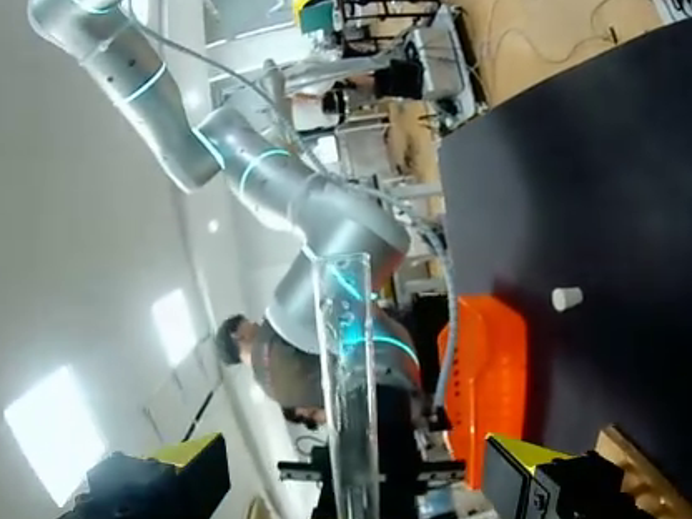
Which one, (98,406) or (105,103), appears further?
(105,103)

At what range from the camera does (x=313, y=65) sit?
84.62 inches

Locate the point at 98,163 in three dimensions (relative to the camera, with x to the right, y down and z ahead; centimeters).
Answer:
(-188.1, -81.1, 217.0)

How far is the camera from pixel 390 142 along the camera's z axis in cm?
469.2

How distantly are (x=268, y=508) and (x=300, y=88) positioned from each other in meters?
4.68

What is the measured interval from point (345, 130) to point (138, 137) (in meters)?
2.74

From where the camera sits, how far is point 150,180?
9.963 feet

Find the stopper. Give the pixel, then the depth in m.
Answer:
(566, 300), 0.284 m

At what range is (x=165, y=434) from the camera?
229.0 centimetres

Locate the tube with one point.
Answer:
(351, 426)

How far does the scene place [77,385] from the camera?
5.064 feet

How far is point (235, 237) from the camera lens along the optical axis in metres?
5.11

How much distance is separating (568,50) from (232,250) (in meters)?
4.68

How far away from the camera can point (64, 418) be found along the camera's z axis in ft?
4.19

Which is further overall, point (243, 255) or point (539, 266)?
point (243, 255)

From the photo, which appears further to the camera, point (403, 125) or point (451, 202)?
point (403, 125)

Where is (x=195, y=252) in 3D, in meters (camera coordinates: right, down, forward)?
(-1.639, -0.118, 3.626)

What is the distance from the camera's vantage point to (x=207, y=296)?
12.174 feet

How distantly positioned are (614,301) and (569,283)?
0.234ft
